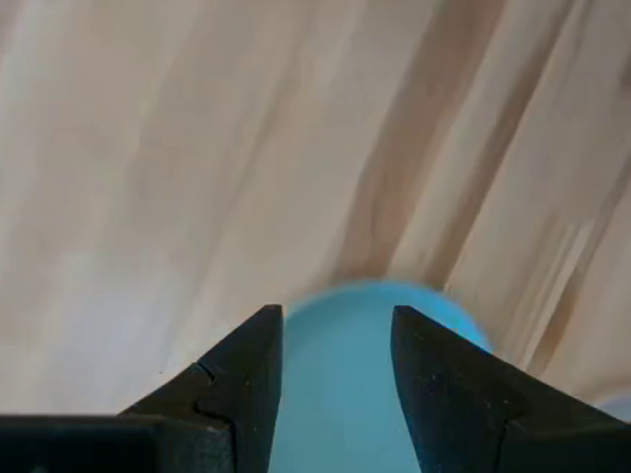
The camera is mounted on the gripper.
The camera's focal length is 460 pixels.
Quick one: depth of the point at (502, 456), in cm?

6.1

Find out if the point at (134, 364) is farther than 13 cm from the camera
(yes/no)

yes

Would the point at (536, 272) be more than 10 cm from the camera in this shot? (yes/no)

yes

Depth of the point at (294, 320) from the viewer, in cm?

29.0

What is the direct line distance between the point at (269, 412) and the point at (131, 421), in cm?

5.1

